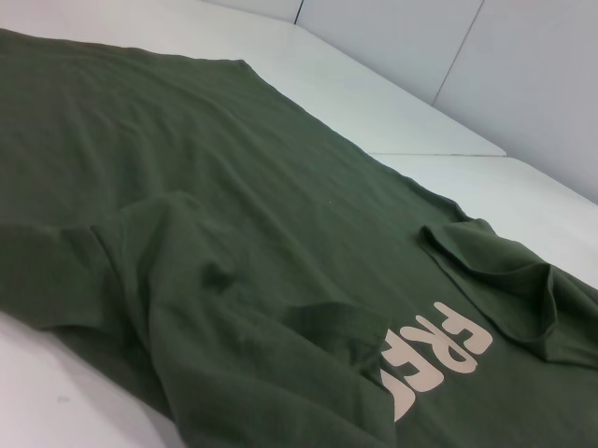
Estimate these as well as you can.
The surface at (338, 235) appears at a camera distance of forty-six centimetres.
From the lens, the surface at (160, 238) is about twenty-eight centimetres away.
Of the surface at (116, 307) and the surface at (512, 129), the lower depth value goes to the surface at (116, 307).
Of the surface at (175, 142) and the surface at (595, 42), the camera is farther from the surface at (595, 42).
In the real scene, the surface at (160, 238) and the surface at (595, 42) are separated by eighty-three centimetres, point to point.
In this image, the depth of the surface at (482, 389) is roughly thirty-five centimetres.
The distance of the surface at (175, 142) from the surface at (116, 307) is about twenty-seven centimetres.
